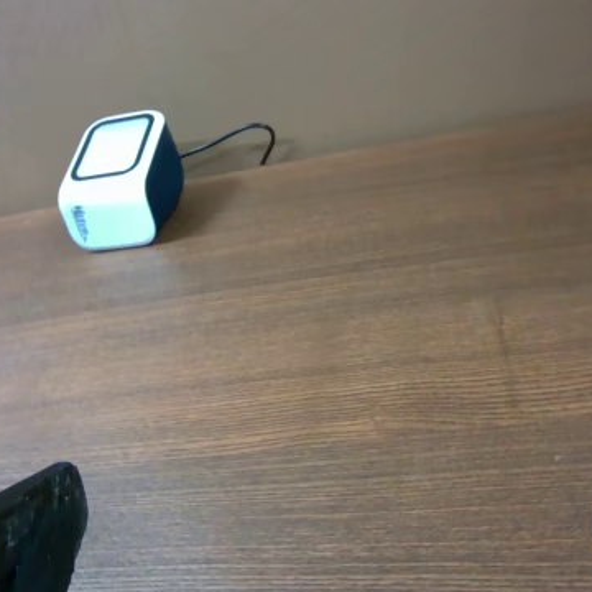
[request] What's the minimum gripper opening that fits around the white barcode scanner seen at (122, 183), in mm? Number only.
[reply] 114
